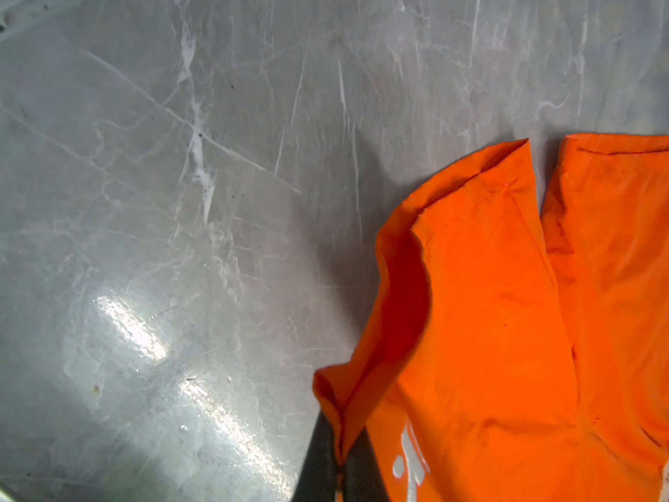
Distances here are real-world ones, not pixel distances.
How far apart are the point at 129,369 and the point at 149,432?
0.040 m

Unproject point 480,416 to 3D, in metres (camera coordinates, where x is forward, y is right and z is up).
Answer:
(0.244, 0.126, -0.134)

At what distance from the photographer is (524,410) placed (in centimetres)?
25.9

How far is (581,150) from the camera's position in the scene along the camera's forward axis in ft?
0.872

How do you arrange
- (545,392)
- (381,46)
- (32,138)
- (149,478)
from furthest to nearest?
1. (545,392)
2. (381,46)
3. (149,478)
4. (32,138)

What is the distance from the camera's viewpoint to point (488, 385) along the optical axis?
0.247 m

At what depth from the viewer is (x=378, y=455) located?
19.2cm

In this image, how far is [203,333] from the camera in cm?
18.6

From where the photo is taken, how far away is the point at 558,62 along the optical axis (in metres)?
0.264

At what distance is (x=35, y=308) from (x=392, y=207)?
0.222 meters

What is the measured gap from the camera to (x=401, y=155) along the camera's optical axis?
22.1 cm

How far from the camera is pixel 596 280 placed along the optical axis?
0.286 meters

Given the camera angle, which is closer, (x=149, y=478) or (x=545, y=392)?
(x=149, y=478)

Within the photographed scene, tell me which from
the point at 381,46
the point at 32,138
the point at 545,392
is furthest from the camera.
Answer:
the point at 545,392

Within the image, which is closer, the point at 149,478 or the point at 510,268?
the point at 149,478

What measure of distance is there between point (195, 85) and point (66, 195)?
91 millimetres

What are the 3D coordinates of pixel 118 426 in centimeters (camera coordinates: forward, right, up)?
(17.4, -12.8, -9.8)

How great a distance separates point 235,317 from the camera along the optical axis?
19.1 cm

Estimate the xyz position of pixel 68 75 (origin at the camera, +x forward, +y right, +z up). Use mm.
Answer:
(159, -142, 88)

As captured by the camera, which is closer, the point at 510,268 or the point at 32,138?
the point at 32,138

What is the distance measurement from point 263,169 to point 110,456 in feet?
0.611

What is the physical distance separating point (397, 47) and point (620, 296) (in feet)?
1.079

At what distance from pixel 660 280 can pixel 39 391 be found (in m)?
0.557
